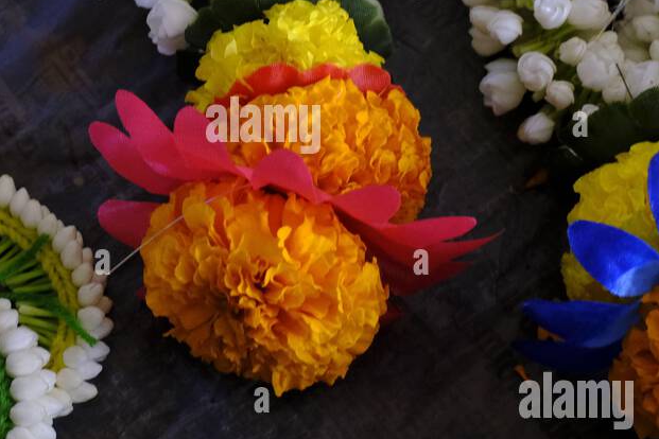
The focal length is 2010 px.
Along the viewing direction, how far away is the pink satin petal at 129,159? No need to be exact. 20 inches.
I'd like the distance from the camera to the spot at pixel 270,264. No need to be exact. 19 inches.
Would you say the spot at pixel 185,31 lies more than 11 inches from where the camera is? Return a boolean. True
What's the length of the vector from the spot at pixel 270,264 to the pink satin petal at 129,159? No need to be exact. 2 inches.
